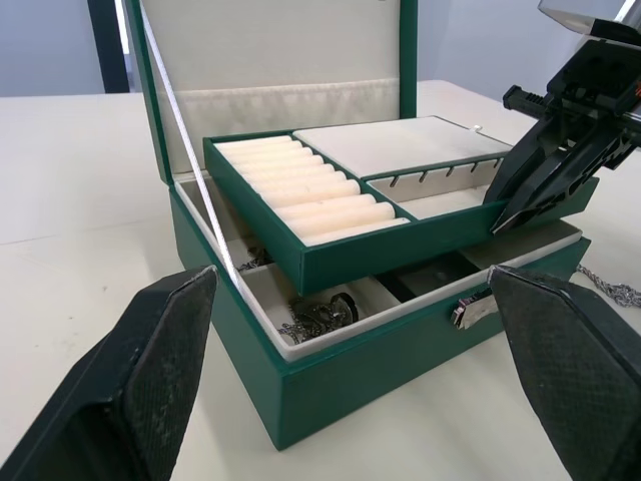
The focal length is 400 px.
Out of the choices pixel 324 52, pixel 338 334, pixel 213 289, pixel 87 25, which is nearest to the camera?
pixel 213 289

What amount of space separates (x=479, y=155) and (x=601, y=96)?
0.261ft

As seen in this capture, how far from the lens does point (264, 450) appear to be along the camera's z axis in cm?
17.3

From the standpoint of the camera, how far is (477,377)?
0.216 m

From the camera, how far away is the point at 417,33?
32.8 centimetres

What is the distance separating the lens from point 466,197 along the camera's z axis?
10.09 inches

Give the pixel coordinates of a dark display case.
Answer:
(421, 280)

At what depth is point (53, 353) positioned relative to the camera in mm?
212

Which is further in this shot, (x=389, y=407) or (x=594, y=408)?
(x=389, y=407)

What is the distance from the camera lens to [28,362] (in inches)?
8.13

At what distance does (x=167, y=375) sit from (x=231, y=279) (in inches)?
4.26

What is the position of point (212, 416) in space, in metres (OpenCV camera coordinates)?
(-0.049, 0.082, 0.185)

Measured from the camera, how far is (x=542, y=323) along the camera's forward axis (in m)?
0.078

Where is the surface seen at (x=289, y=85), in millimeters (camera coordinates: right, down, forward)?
(-21, -120, 298)

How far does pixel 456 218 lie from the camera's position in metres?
0.197

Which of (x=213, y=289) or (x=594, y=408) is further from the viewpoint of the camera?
(x=213, y=289)

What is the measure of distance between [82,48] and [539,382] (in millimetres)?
1062

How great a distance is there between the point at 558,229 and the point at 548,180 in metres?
0.056
